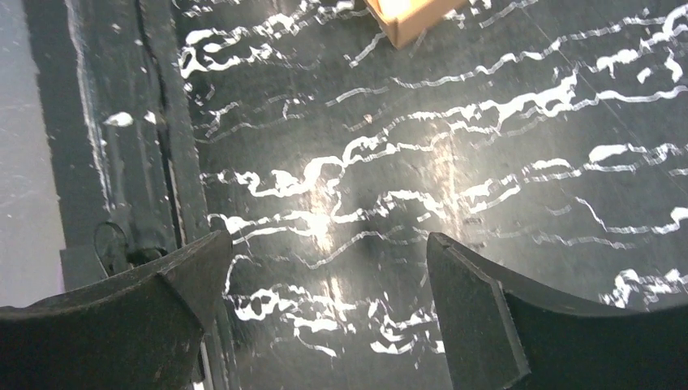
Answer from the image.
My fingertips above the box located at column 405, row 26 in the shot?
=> no
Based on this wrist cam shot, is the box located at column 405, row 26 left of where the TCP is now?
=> no
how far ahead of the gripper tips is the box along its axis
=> 18.8 cm
